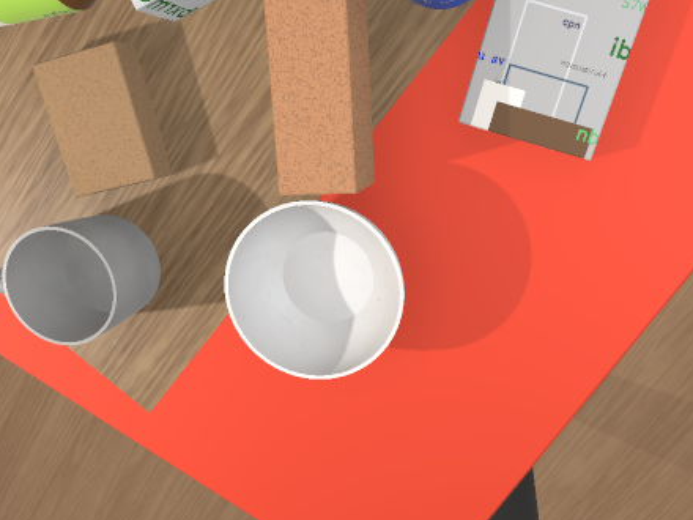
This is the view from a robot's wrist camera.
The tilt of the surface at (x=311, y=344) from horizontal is 52°.
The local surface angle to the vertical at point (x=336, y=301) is 90°.
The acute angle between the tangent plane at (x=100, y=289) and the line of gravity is 90°.
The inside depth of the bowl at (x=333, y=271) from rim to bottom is 1.6 inches.
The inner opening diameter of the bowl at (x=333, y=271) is 4.1 inches.
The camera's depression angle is 73°.
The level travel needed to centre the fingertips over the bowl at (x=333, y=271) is 3.7 inches.
